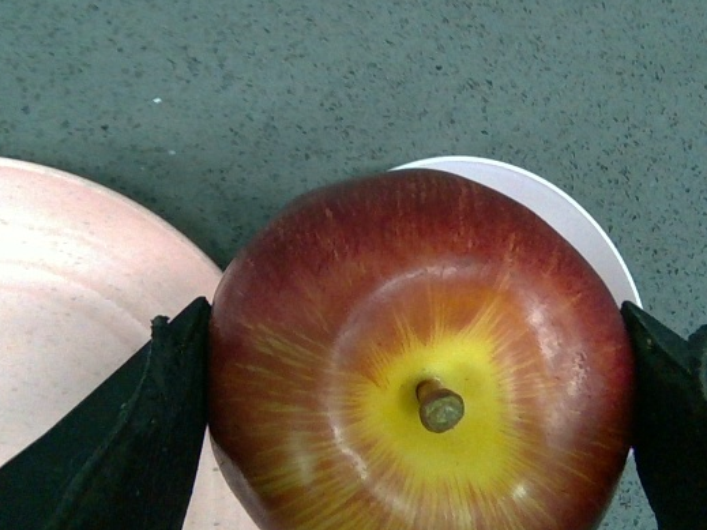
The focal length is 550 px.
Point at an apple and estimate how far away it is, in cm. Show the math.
Location: (422, 361)
Endpoints: (209, 355), (631, 355)
Size in pixels = 631 − 209 = 422 px
Physical size ≈ 6.7 cm
Depth = focal length × physical size / size in pixels = 550 × 6.7 / 422 = 8.7 cm
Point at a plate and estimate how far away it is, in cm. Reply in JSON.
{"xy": [51, 270], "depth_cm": 18.5}
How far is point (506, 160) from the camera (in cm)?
24.1
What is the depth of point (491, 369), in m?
0.08
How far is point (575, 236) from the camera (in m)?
0.19
